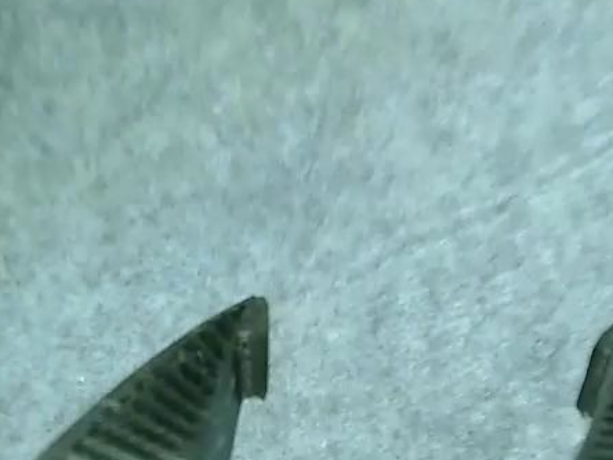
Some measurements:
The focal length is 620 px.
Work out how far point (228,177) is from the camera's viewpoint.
The camera is 0.201m from point (228,177).
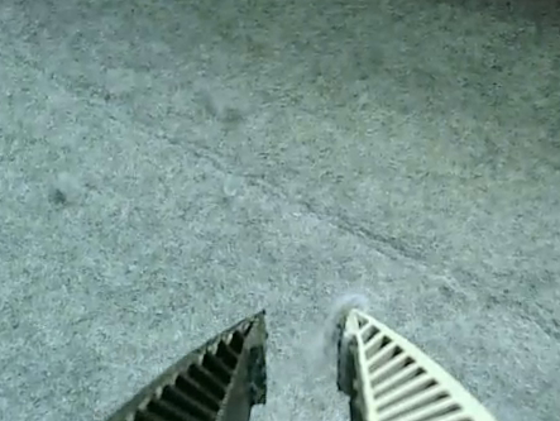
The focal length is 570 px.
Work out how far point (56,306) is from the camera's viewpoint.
The camera is 0.297m from point (56,306).
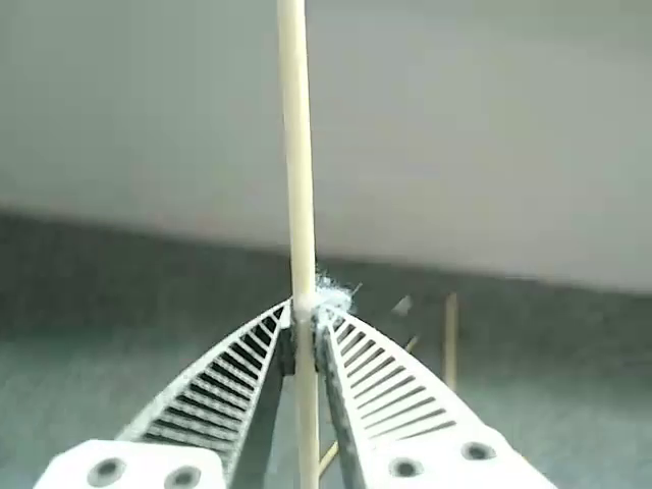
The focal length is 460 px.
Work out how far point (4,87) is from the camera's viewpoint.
The camera is 0.323m from point (4,87).
